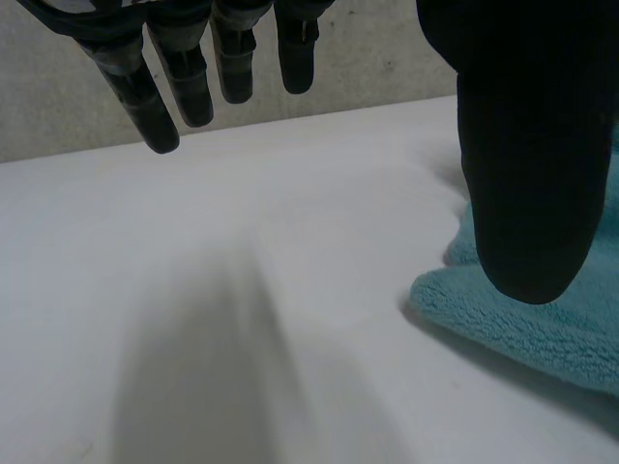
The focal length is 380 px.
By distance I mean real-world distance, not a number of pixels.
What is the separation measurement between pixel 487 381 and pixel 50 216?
0.466m

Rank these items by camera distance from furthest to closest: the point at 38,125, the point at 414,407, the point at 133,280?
the point at 38,125
the point at 133,280
the point at 414,407

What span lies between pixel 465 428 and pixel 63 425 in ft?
0.763

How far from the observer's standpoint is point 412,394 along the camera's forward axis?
0.229m

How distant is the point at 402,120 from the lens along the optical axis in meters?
0.678

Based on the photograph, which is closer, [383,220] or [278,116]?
[383,220]

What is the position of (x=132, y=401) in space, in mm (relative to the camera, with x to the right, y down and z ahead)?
(-109, 102, 231)

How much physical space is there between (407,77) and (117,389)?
72.4 centimetres

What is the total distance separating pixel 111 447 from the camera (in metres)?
0.208

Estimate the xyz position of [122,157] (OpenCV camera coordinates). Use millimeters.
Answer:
(-293, -122, 588)

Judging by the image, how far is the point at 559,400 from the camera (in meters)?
0.225

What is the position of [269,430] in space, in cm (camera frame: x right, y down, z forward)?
(-2.3, 11.0, 21.3)

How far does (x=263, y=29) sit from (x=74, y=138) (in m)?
0.357

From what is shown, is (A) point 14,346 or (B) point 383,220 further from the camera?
(B) point 383,220

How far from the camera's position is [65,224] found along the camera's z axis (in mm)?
411

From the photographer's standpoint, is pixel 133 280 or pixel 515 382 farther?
pixel 133 280

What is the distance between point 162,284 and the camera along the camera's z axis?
319mm

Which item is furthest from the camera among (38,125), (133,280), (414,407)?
(38,125)

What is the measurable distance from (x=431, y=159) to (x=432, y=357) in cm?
34.9

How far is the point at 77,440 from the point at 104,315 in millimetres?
98

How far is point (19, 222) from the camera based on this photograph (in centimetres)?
42.1

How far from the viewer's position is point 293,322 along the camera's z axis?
0.916 feet

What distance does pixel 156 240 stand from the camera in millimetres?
377
